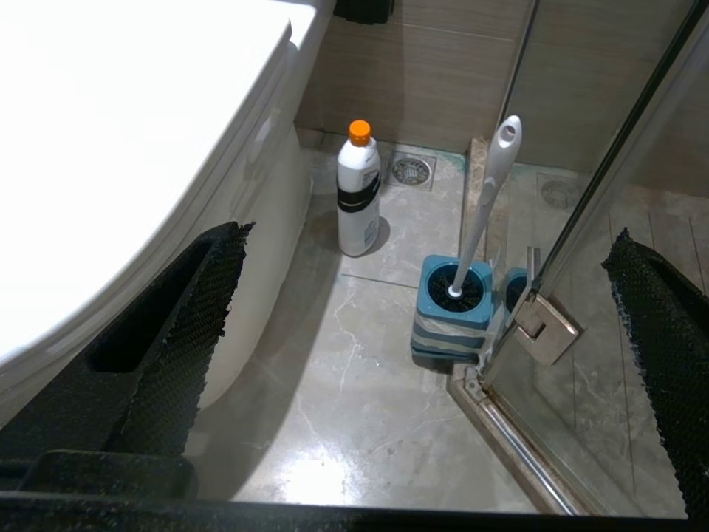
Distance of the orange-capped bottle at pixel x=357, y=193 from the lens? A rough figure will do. roughly 29 inches
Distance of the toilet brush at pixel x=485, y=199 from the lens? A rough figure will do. roughly 19 inches
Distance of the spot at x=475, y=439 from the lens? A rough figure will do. roughly 27 inches
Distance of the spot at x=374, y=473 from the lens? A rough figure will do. roughly 26 inches
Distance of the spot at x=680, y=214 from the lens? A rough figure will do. roughly 12 inches
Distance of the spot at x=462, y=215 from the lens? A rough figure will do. roughly 37 inches
